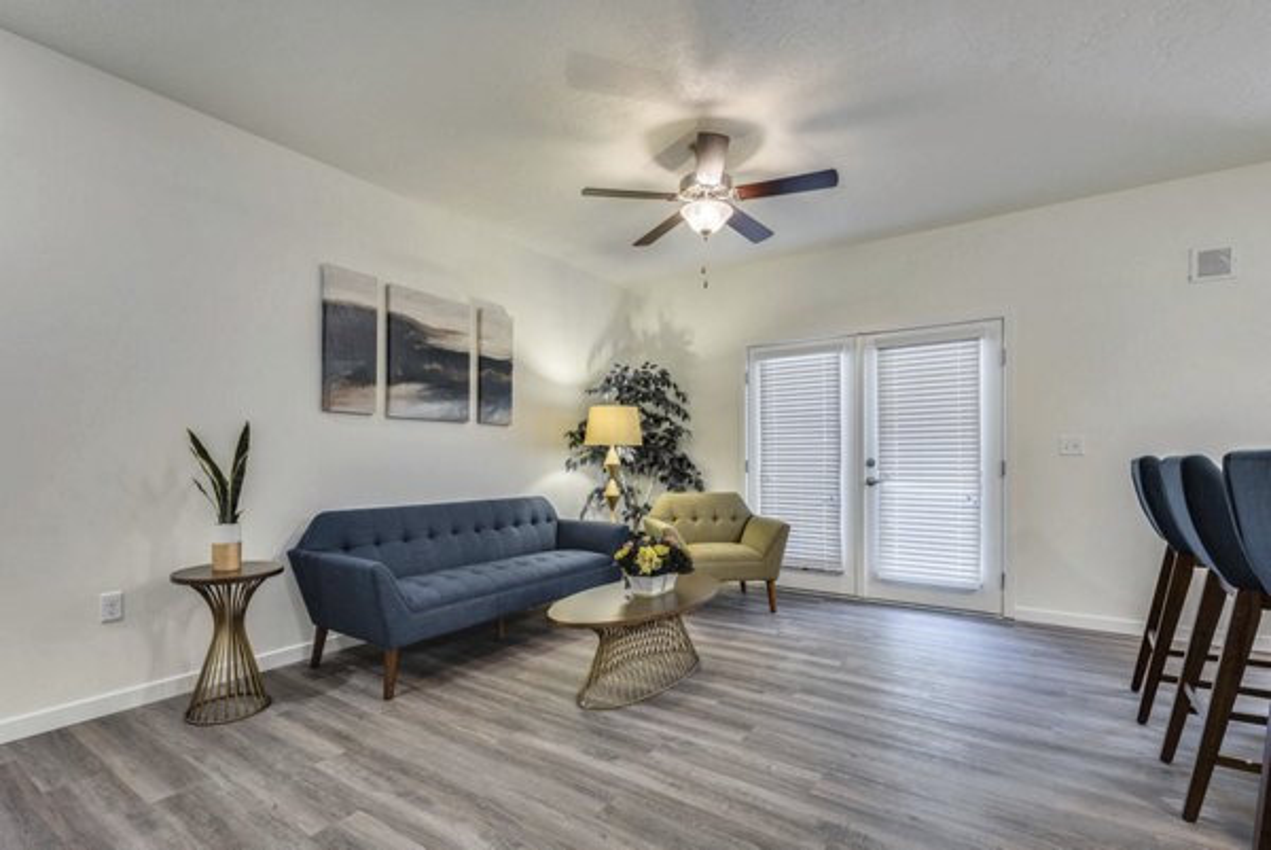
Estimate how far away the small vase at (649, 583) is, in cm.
314.1
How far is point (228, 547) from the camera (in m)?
2.74
